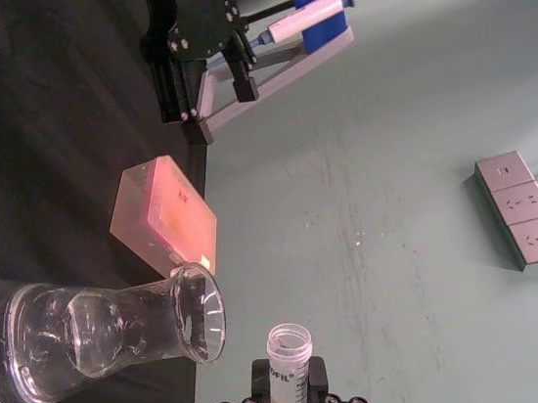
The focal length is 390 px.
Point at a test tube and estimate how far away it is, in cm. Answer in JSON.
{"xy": [288, 377], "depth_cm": 14.6}
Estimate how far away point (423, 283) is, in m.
0.761
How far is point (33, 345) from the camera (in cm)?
16.3
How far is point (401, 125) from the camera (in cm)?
97.5
